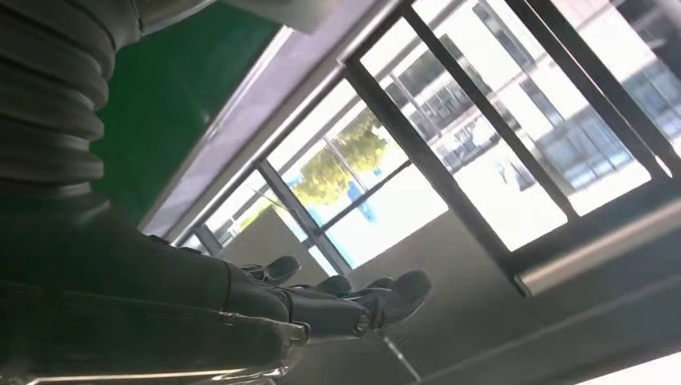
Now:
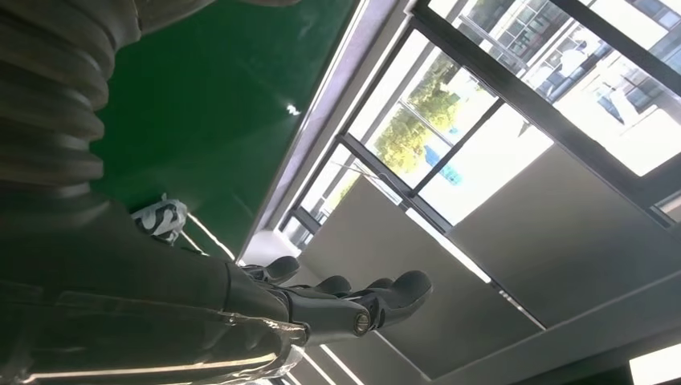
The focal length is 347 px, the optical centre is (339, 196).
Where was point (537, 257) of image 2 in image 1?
[421, 310]
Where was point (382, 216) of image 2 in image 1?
[285, 249]
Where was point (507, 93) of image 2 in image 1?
[416, 156]
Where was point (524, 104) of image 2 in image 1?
[428, 169]
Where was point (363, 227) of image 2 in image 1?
[264, 258]
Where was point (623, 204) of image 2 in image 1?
[495, 273]
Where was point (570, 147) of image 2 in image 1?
[460, 216]
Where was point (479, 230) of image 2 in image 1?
[374, 277]
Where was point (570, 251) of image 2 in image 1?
[449, 308]
